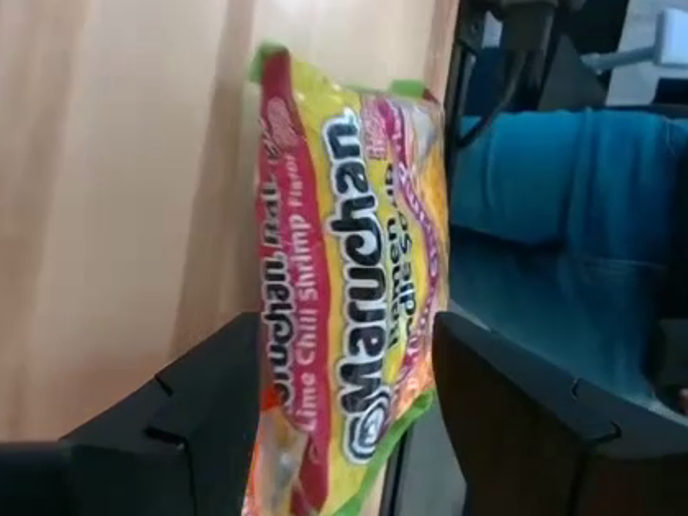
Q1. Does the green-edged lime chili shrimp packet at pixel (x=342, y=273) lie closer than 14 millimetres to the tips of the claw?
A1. nope

